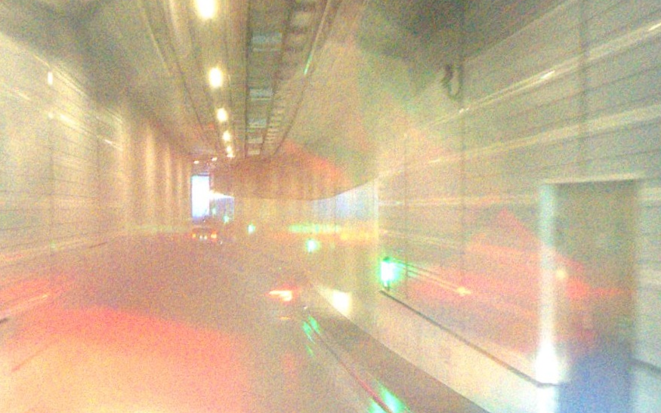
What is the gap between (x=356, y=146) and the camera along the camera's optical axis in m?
28.2

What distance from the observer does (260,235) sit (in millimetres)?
22970

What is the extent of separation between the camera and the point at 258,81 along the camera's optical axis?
79.4 feet

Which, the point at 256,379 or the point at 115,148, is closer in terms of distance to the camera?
the point at 115,148

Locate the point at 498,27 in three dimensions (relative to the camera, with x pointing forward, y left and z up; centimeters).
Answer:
(1277, -173, 175)

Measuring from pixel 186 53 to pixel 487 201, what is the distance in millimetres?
7991

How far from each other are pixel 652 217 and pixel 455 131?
737cm

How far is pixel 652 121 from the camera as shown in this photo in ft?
26.6

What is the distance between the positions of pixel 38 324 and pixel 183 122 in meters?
19.8

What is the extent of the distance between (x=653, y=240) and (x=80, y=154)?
33.0 ft

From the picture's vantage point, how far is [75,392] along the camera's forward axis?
47.7 ft

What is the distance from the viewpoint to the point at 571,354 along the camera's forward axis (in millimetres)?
10763

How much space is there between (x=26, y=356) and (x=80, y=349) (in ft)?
13.3

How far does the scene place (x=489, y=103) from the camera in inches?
514

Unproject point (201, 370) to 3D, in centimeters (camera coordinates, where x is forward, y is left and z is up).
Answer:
(2265, 241, -293)

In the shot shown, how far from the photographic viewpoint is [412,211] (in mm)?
19156

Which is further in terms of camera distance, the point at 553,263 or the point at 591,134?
the point at 553,263

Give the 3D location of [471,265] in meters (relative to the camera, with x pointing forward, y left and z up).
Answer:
(14.19, -1.63, -0.65)

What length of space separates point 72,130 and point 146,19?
2.45 m

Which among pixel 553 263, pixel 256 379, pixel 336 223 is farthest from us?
pixel 336 223

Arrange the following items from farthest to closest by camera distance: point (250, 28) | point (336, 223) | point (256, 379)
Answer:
point (336, 223)
point (256, 379)
point (250, 28)

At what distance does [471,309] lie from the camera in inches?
560

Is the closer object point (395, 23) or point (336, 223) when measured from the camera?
point (395, 23)
